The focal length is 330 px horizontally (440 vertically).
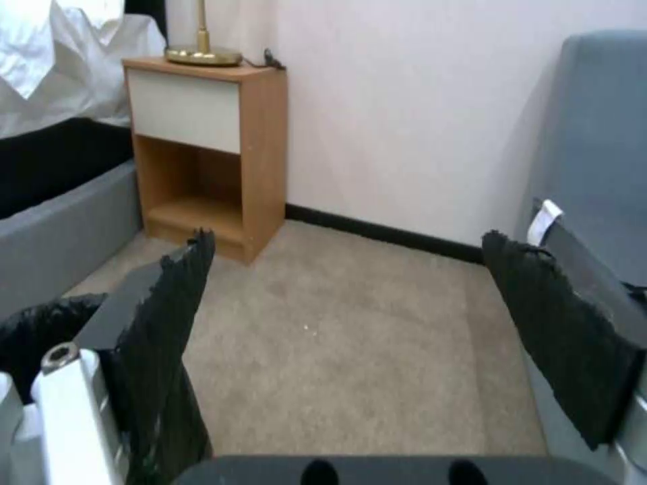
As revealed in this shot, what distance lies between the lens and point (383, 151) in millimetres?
1155

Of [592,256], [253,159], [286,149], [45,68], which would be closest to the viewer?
[592,256]

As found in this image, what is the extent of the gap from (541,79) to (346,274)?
71.8cm

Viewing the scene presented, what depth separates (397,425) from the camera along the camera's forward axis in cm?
66.8

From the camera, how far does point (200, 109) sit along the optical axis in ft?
3.086

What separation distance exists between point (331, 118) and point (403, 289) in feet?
1.690

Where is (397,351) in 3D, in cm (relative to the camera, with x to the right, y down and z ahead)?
(18.3, 20.2, 82.5)

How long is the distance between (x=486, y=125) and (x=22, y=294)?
131.2 cm

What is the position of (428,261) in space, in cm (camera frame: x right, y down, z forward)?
(36.7, 4.6, 116.2)

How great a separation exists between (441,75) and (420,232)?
0.405 m

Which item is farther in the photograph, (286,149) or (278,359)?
(286,149)

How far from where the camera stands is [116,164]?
1.064 meters

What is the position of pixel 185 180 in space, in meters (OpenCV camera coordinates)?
(-0.542, -0.184, 1.278)

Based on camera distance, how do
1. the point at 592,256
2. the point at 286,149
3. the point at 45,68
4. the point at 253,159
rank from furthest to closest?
the point at 286,149, the point at 253,159, the point at 45,68, the point at 592,256

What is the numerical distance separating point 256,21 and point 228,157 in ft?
1.284

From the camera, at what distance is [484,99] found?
1.016 metres

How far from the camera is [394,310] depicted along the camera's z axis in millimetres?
943

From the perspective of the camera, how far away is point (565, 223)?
66.9 cm

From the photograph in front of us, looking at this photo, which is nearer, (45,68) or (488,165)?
(45,68)

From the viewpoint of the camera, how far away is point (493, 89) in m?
1.000

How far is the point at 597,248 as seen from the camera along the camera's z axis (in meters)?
0.574

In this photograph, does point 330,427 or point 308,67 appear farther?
point 308,67

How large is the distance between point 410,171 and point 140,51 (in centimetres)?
96.9
